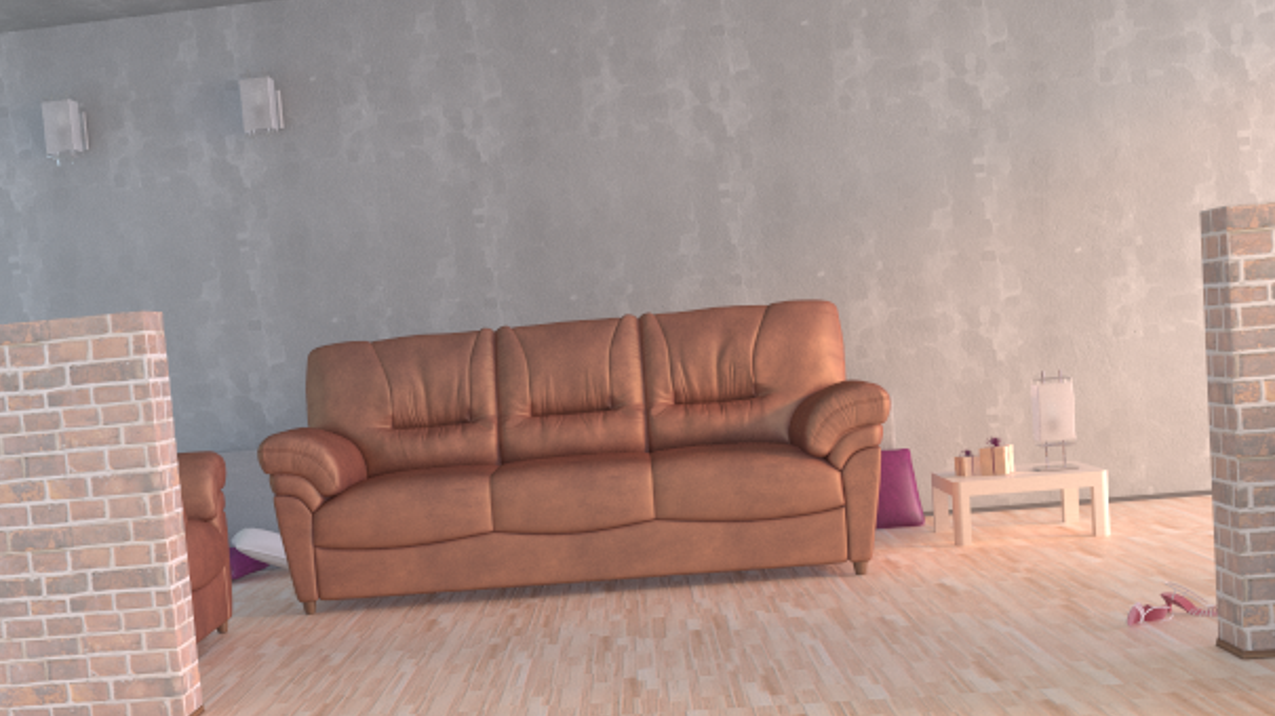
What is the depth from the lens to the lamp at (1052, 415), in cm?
704.2
